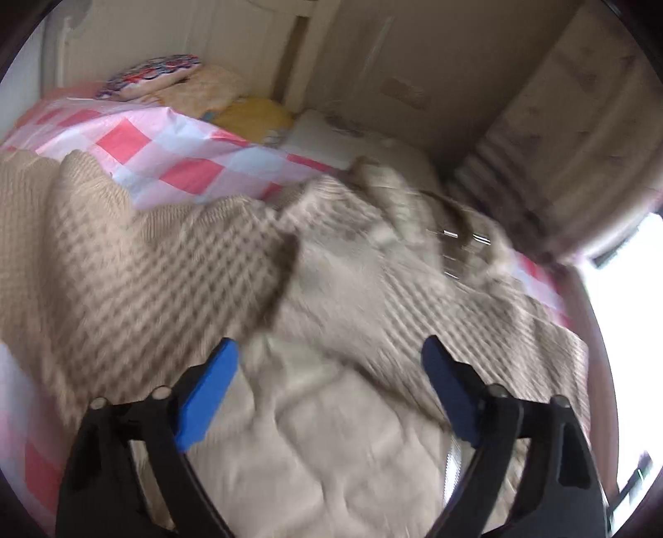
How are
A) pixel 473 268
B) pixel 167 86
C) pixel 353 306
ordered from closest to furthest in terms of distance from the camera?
pixel 353 306 → pixel 473 268 → pixel 167 86

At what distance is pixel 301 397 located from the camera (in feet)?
0.446

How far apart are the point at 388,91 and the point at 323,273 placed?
867 millimetres

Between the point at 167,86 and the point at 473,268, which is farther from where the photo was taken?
the point at 167,86

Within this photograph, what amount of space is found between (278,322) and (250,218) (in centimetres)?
7.9

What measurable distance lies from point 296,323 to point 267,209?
0.089 metres

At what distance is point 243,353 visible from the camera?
0.138 metres

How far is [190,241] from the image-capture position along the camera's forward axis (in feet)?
0.539

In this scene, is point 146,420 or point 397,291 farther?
point 397,291

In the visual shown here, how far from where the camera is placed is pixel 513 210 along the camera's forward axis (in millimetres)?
579

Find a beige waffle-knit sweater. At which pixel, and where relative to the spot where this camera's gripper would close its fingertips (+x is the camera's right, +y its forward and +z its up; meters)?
(145,265), offset (-0.125, 0.011, 0.041)

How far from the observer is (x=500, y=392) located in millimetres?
65

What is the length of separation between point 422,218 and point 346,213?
9.1 centimetres

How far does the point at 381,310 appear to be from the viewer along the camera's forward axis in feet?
0.623

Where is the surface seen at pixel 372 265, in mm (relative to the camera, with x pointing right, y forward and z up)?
(33, 202, 7)

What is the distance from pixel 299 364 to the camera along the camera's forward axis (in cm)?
14.7

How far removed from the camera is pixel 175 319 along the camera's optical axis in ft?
0.430

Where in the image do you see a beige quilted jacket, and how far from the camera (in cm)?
(332, 435), 12.7 cm

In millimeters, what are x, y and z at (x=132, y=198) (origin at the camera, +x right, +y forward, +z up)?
(-187, 182, 72)
